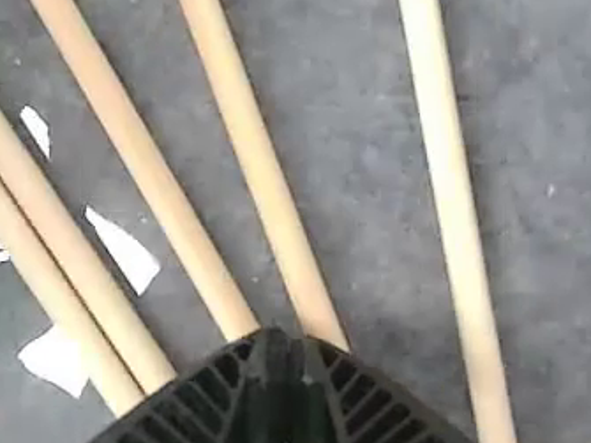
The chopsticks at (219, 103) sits 126 millimeters from the camera.
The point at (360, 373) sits 113 millimeters from the camera.
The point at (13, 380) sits 137 millimeters from the camera.
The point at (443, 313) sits 126 millimeters from the camera.
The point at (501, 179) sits 123 millimeters from the camera.
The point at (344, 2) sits 124 millimeters from the camera.
